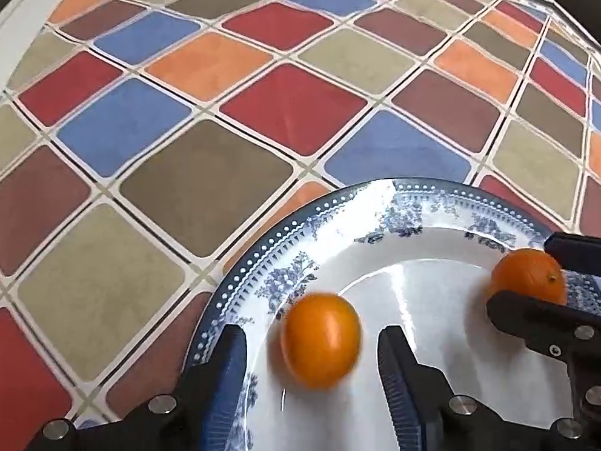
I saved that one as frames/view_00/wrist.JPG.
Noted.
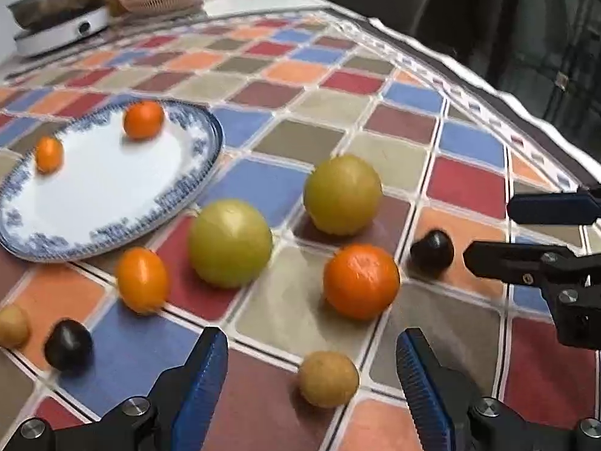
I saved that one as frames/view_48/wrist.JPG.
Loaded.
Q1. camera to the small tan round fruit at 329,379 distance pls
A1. Close to 6.1 in.

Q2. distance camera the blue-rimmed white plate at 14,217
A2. Close to 9.1 in.

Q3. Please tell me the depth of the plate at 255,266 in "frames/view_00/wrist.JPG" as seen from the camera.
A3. 5.8 in, roughly.

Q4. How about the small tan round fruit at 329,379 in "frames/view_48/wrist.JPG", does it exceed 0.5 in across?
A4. Yep

